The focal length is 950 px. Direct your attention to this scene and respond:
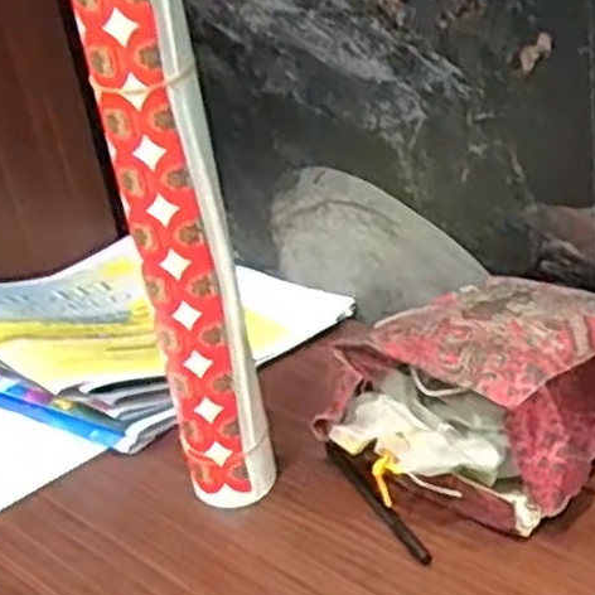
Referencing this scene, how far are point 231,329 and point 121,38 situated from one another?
0.165 m

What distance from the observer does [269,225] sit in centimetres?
85.5

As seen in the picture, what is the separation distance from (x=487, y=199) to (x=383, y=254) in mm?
129

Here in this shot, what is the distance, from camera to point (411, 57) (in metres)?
0.665

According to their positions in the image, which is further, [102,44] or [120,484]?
[120,484]

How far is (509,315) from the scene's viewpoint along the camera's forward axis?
560 millimetres

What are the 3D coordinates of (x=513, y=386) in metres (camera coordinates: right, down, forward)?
(0.112, 0.046, 0.483)

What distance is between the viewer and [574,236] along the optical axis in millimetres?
626

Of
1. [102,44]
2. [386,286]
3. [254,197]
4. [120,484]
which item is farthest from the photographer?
[254,197]

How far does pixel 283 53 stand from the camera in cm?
75.1

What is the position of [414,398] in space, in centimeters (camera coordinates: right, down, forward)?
(7.0, 6.1, 56.6)

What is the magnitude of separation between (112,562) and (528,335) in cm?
27.2

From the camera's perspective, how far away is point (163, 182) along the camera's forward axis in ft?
1.640

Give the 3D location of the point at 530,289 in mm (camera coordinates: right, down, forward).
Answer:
(150, -5, 601)

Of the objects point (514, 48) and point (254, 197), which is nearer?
point (514, 48)

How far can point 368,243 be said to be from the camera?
78.1cm

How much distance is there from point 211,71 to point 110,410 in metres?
0.317

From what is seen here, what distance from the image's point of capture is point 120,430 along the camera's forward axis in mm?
683

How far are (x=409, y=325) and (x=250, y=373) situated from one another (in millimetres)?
98

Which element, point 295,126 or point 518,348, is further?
point 295,126

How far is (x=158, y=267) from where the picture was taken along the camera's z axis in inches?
20.57

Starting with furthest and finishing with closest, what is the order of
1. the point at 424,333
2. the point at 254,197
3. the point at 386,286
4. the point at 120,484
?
the point at 254,197
the point at 386,286
the point at 120,484
the point at 424,333

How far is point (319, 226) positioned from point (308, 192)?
3.2cm
